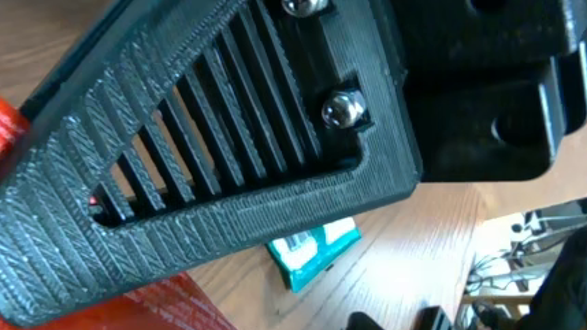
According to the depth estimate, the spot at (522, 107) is 0.086 m from the camera.
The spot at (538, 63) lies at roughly 0.087 m from the camera.
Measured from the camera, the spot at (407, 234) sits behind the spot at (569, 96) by 0.548 m.
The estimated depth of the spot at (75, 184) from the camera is 0.054 m.
